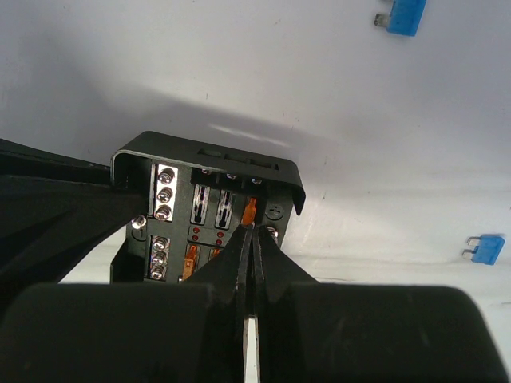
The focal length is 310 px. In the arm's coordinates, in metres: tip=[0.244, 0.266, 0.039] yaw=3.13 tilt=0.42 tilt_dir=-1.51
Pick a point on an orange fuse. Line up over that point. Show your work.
Orange fuse: at (248, 211)
Where the gripper would land: (247, 220)
Error right in the picture ~ 0.001 m
Error up in the picture ~ 0.007 m
Picture right, in the arm's axes = (cos(yaw), sin(yaw)) = (cos(3.13), sin(3.13)) = (-1.000, 0.012)
Picture up, in the arm's axes = (-sin(yaw), cos(yaw)) = (-0.012, -1.000)
Move = error right * picture right + error up * picture up = 0.001 * (-1.000, 0.012) + 0.007 * (-0.012, -1.000) = (-0.001, -0.007) m
Goal = tip + move = (0.244, 0.266) + (-0.001, -0.007) = (0.243, 0.259) m
Length of the move = sqrt((-0.001)**2 + (-0.007)**2) = 0.007 m
Lined up to begin with (within 0.02 m)? 0.007 < 0.02, so yes
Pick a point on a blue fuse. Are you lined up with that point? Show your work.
Blue fuse: at (402, 14)
Where the gripper would land: (247, 220)
Error right in the picture ~ 0.067 m
Error up in the picture ~ 0.092 m
Picture right, in the arm's axes = (cos(yaw), sin(yaw)) = (cos(3.13), sin(3.13)) = (-1.000, 0.012)
Picture up, in the arm's axes = (-sin(yaw), cos(yaw)) = (-0.012, -1.000)
Move = error right * picture right + error up * picture up = 0.067 * (-1.000, 0.012) + 0.092 * (-0.012, -1.000) = (-0.068, -0.091) m
Goal = tip + move = (0.244, 0.266) + (-0.068, -0.091) = (0.176, 0.175) m
Length of the move = sqrt((-0.068)**2 + (-0.091)**2) = 0.114 m
Lined up (within 0.02 m)? 0.114 >= 0.02, so no
